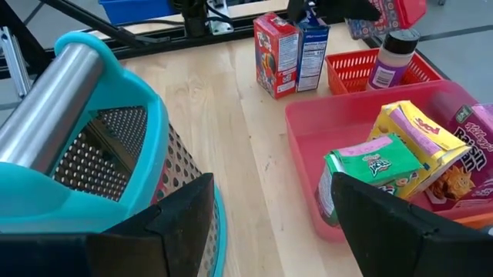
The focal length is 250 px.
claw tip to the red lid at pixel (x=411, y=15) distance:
12.6in
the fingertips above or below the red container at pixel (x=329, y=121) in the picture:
below
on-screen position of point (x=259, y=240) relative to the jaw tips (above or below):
below
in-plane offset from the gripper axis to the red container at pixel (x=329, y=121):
4.5in right; 2.1in down
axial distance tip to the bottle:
11.6in
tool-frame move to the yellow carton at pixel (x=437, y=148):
6.1in right; 1.1in down; 4.1in forward
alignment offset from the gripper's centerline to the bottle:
8.3in right; 1.9in up
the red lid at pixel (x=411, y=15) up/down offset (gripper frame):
3.6in up
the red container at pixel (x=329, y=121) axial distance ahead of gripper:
10.7in
